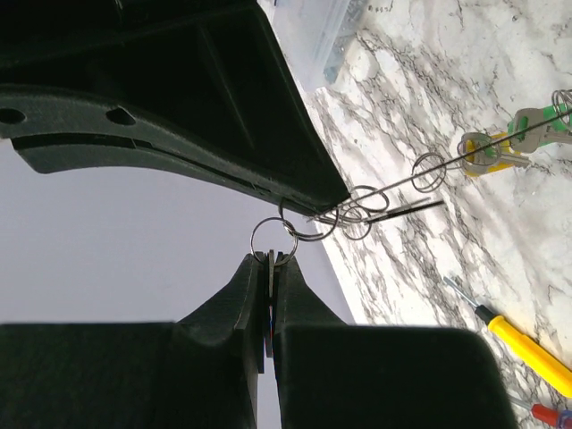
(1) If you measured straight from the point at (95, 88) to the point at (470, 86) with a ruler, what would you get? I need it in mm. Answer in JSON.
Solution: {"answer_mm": 295}
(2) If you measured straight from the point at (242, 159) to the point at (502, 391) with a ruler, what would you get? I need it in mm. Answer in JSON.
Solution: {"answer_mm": 107}
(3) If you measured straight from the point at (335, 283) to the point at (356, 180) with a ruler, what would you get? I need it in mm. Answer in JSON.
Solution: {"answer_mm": 286}
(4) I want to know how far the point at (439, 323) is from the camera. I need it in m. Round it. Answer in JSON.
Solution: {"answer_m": 0.45}
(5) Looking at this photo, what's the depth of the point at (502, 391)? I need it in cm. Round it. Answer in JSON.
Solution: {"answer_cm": 3}
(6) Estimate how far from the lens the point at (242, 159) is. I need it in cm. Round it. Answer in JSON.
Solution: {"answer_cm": 12}
